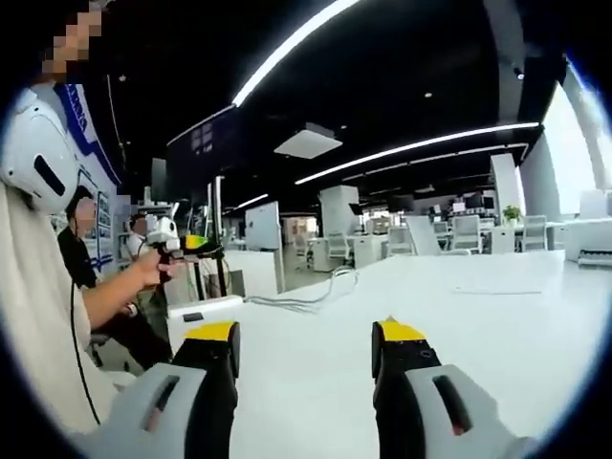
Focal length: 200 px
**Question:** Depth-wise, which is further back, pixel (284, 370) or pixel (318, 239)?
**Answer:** Pixel (318, 239).

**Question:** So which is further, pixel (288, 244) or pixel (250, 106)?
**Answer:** Pixel (288, 244).

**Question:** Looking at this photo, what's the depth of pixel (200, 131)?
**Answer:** 2.9 ft.

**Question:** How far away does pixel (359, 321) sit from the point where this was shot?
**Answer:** 1.2 ft.

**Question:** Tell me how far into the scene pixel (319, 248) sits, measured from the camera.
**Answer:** 14.7 ft.

